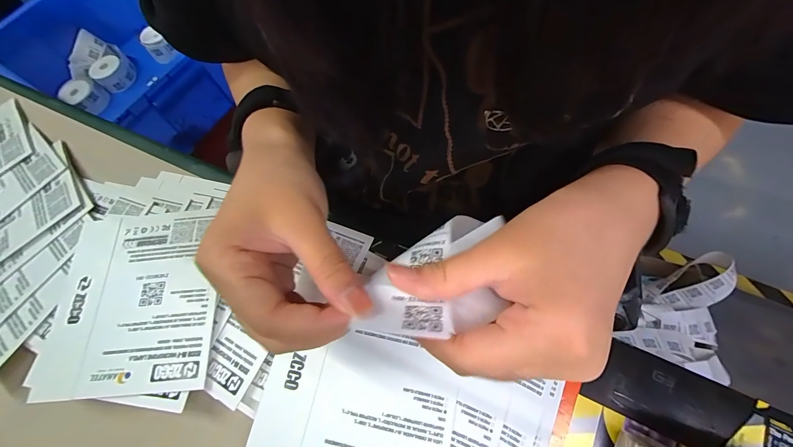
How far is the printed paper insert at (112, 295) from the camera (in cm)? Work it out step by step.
Opposite edges: (122, 216), (122, 396)
Actual span: about 12.1 cm
Span in pixels = 396 - 216 = 180 px
Focal length: about 330 px
Depth = focal length * actual span / span in pixels = 330 * 12.1 / 180 = 22.2 cm
